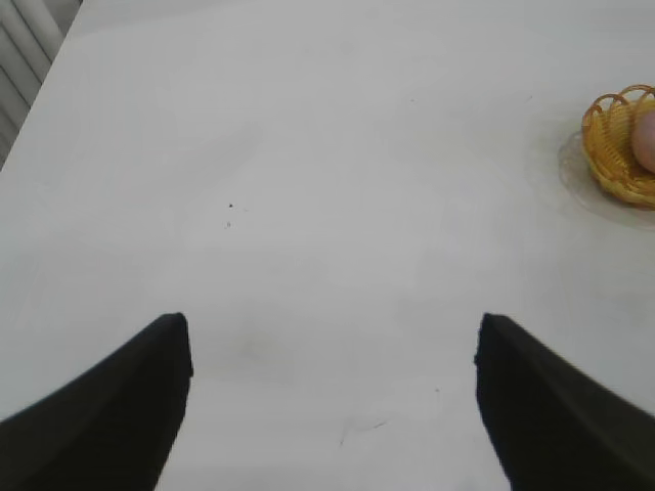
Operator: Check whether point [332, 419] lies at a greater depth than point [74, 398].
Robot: yep
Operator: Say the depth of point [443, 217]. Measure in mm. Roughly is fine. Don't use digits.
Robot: four hundred forty-four millimetres
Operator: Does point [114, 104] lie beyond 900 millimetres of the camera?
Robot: nope
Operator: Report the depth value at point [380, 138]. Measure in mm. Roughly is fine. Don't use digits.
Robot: five hundred seven millimetres
